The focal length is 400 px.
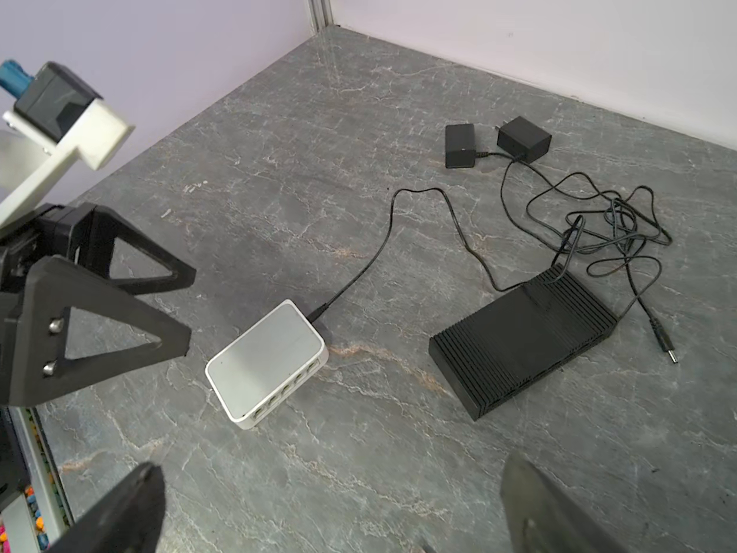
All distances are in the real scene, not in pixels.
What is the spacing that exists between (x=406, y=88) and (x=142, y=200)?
1.411ft

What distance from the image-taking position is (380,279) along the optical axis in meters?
0.426

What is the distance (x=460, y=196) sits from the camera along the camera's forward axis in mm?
475

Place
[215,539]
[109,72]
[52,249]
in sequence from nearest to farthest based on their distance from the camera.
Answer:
[52,249] < [215,539] < [109,72]

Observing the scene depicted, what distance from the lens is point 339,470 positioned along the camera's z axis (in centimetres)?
33.1

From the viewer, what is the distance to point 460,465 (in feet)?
1.063

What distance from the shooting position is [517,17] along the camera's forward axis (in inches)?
21.65

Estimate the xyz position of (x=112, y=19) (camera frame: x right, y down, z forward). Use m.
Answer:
(-0.379, -0.357, 0.538)

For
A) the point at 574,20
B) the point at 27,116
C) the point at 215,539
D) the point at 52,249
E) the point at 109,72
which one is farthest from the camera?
the point at 109,72

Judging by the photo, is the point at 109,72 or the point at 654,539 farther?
the point at 109,72

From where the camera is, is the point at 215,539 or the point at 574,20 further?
the point at 574,20

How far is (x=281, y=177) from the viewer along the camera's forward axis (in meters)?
0.536

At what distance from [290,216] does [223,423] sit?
9.52 inches

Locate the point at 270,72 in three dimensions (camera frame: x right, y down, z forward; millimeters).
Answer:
(-181, -353, 700)

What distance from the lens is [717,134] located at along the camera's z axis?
47.8cm

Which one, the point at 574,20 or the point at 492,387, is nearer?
the point at 492,387

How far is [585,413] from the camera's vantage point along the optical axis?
0.335 metres

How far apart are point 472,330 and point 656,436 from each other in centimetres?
14.5

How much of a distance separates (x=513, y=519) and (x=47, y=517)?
423 mm

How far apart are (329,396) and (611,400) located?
0.229 metres

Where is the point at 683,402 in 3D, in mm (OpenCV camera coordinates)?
(239, 89, 332)

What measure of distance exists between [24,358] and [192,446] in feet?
0.727

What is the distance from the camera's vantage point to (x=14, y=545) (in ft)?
1.068
